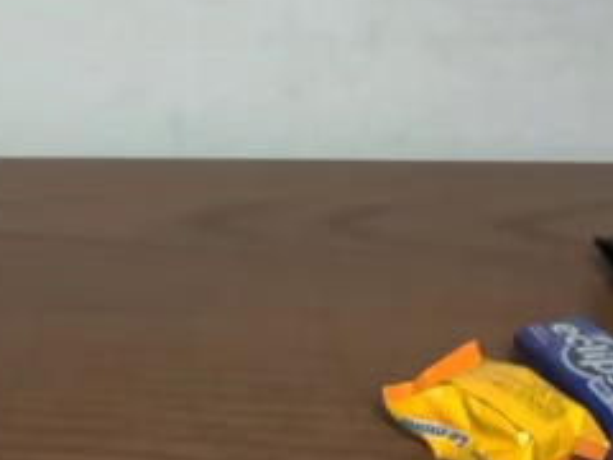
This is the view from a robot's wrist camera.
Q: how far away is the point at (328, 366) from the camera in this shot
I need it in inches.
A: about 15.7 inches
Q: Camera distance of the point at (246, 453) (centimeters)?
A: about 34.4 centimeters
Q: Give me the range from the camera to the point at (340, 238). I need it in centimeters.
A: about 51.4 centimeters
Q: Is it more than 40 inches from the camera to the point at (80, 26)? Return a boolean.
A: false
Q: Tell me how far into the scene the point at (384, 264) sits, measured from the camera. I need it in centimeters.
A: about 48.7 centimeters
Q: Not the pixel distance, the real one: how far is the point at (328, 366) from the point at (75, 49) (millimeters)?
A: about 313 millimeters
